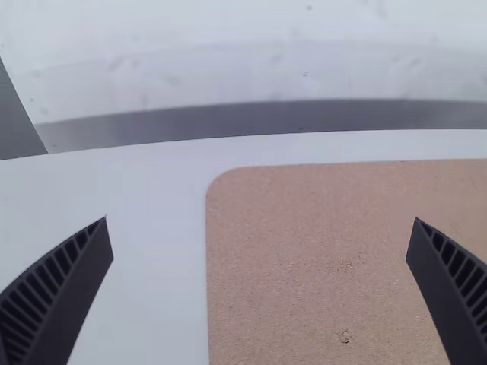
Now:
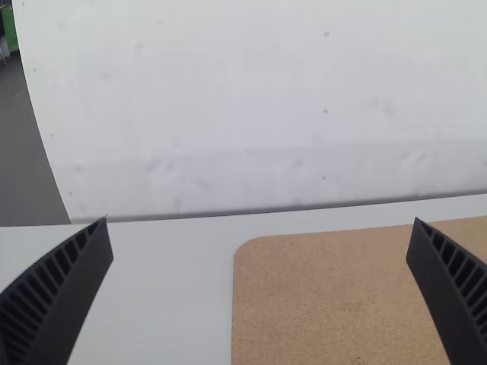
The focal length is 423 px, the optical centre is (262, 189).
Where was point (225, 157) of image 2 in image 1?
[196, 52]
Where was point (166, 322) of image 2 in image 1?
[134, 281]
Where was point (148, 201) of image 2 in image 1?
[113, 101]
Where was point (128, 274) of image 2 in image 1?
[89, 219]
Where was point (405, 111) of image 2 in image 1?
[401, 15]
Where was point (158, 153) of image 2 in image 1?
[122, 52]
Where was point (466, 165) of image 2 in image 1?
[460, 76]
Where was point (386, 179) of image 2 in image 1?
[374, 80]
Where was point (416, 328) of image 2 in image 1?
[409, 296]
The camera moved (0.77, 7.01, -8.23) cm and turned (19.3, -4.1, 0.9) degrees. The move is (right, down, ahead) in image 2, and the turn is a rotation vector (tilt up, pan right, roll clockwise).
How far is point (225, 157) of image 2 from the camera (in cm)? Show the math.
In image 1: (196, 52)
Lens distortion: too large to triangulate
Depth ≈ 81.6 cm
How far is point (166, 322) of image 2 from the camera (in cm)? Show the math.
In image 1: (134, 281)
Lens distortion: too large to triangulate
Depth ≈ 41.5 cm
